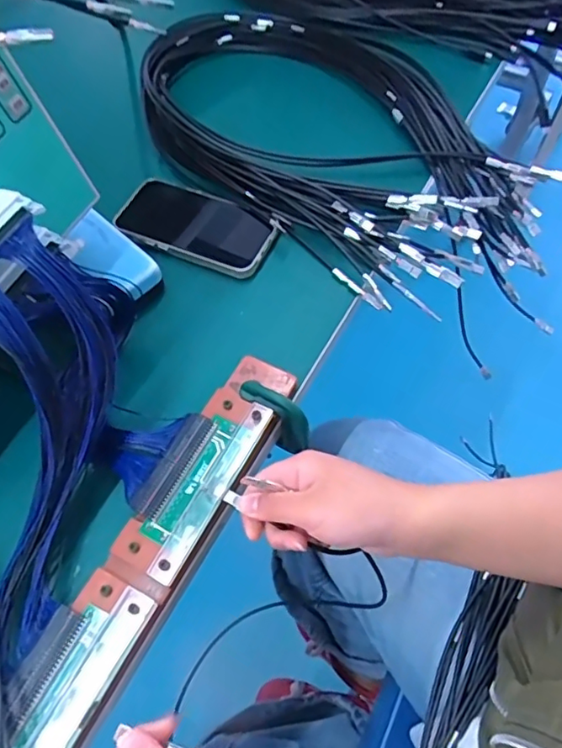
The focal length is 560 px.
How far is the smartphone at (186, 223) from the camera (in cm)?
53.0
